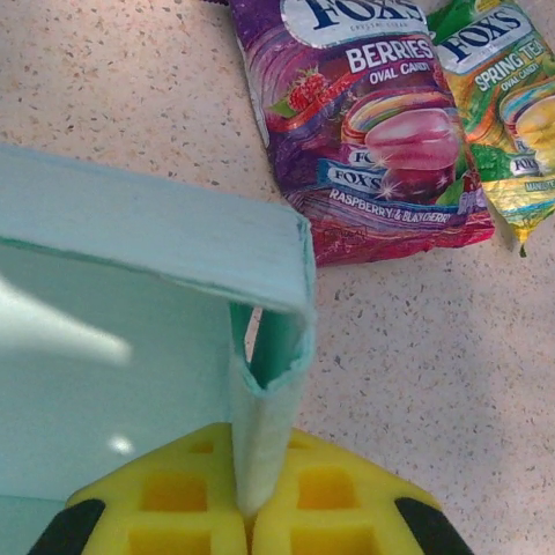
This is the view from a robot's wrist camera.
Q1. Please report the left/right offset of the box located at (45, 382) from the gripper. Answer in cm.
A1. Left by 5.3 cm

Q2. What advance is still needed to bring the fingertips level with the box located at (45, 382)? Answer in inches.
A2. 1.0 in

